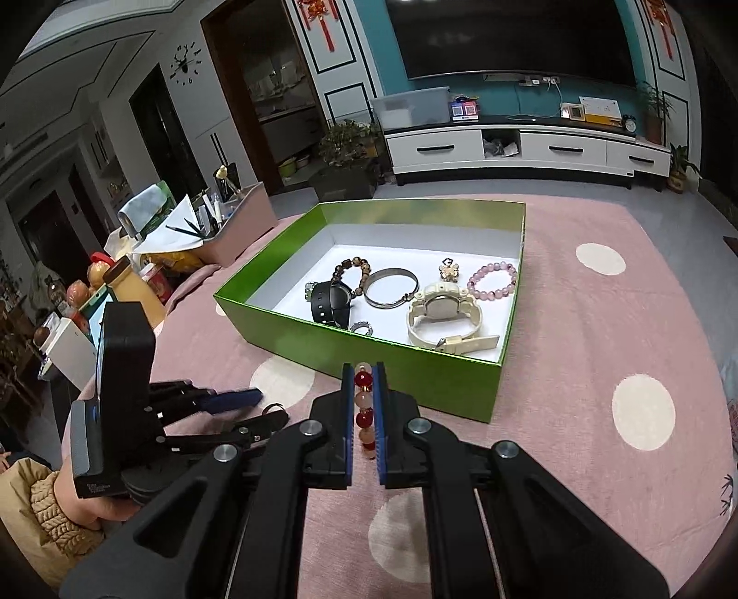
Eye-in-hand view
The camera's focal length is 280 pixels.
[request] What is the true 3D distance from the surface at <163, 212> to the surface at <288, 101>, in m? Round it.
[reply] Somewhere around 3.85 m.
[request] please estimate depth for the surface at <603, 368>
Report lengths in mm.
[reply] The camera is 167 mm from the surface at <603, 368>.
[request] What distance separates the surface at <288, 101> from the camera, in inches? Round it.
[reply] Its depth is about 130 in.
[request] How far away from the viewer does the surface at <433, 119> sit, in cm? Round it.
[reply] I'd say 144 cm.
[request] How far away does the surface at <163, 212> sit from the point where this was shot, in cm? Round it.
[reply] Close to 58 cm.
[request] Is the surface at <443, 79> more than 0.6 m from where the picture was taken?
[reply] yes
